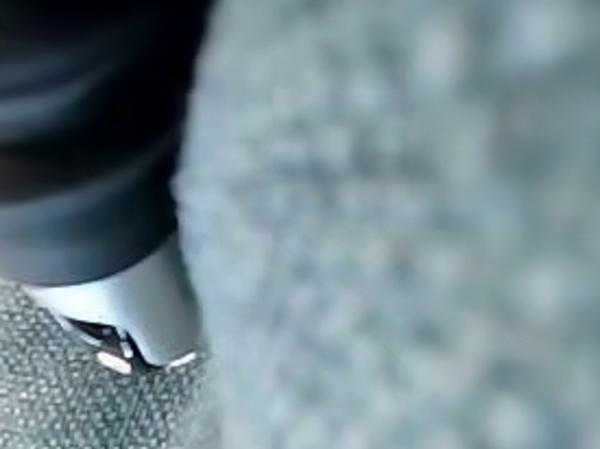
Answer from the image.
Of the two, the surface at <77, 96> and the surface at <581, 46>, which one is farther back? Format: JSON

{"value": "surface at <77, 96>"}

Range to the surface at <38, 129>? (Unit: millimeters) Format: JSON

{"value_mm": 63}

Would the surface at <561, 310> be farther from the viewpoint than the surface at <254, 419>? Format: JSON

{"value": false}

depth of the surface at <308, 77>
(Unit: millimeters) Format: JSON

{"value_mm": 58}

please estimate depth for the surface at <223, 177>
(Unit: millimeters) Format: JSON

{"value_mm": 68}

